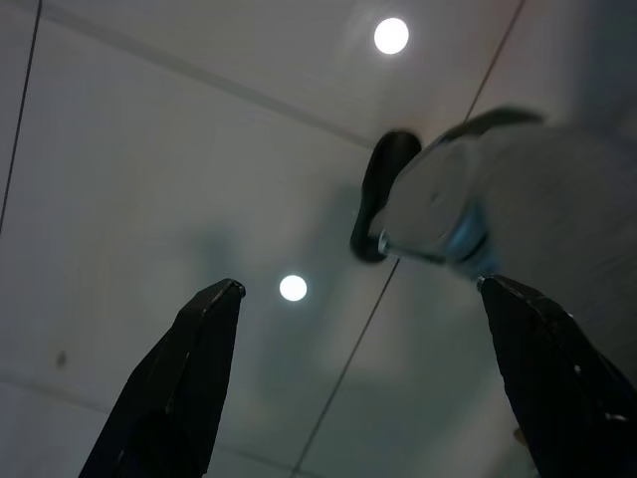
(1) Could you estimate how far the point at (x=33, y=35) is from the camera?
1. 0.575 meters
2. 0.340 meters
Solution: 1
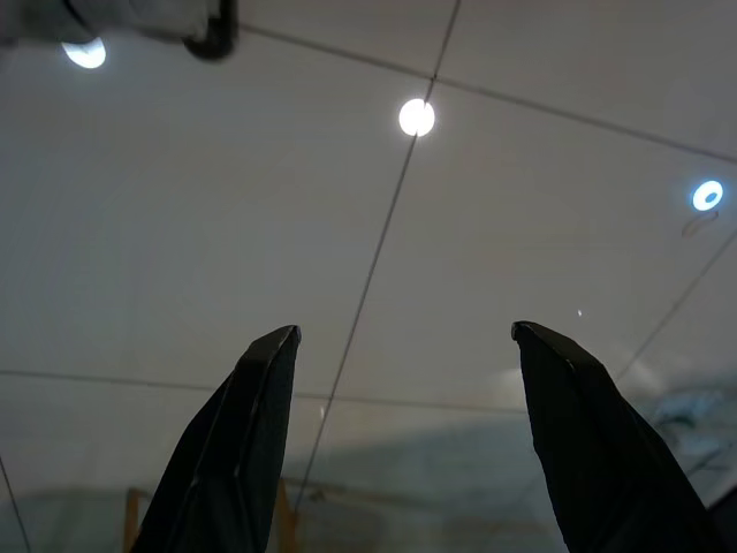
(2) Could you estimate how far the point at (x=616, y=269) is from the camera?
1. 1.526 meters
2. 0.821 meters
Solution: 2
